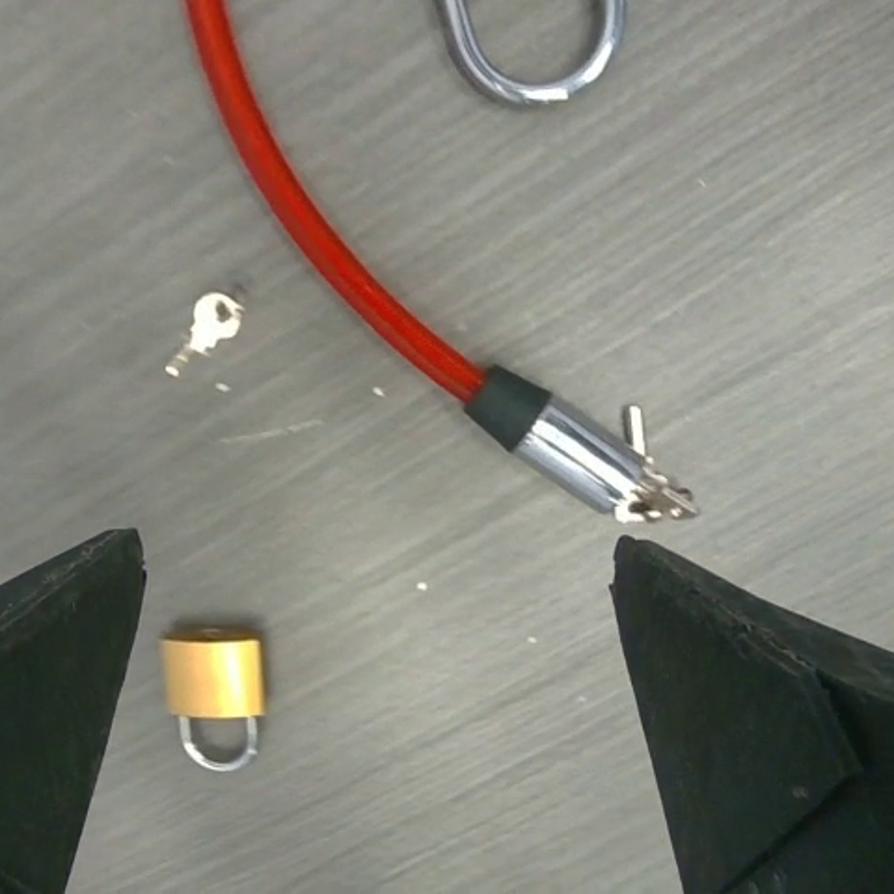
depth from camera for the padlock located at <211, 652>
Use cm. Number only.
29.2
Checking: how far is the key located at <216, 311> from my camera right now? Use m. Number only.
0.283
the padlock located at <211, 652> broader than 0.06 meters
no
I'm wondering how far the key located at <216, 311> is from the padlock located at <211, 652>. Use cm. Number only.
12.3
